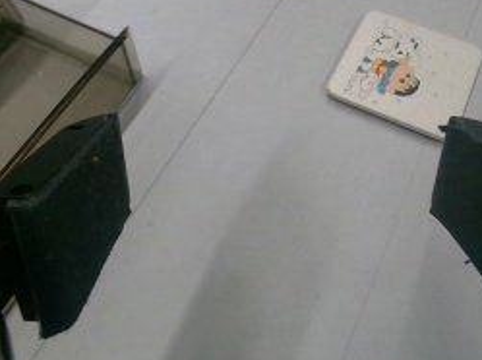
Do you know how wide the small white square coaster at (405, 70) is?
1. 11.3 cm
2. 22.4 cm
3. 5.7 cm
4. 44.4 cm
3
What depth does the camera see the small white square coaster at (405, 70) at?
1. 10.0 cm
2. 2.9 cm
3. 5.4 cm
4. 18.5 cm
4
